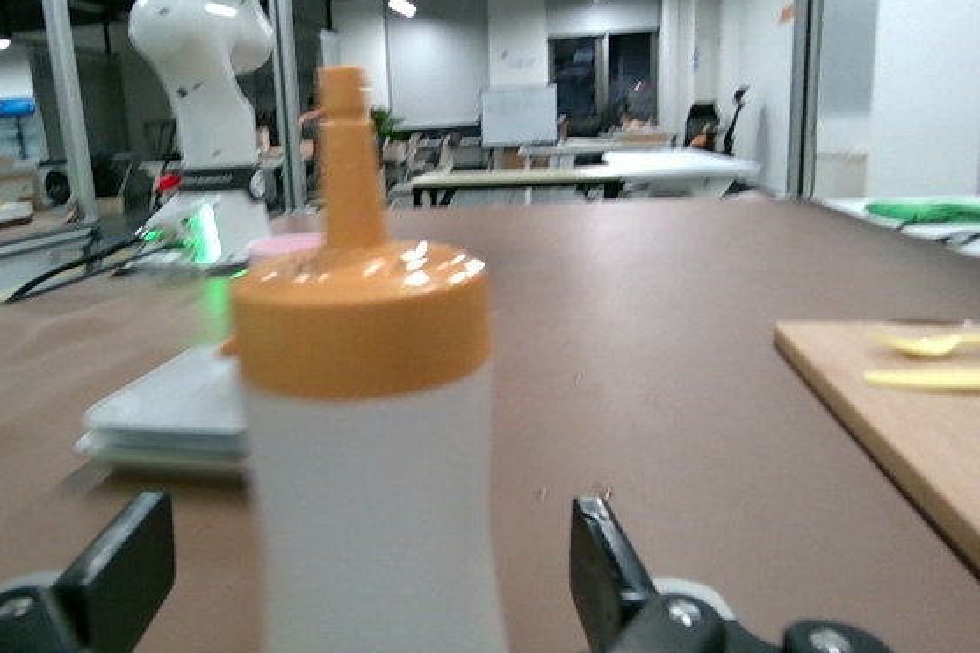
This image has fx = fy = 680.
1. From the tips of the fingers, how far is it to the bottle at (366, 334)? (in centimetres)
7 cm
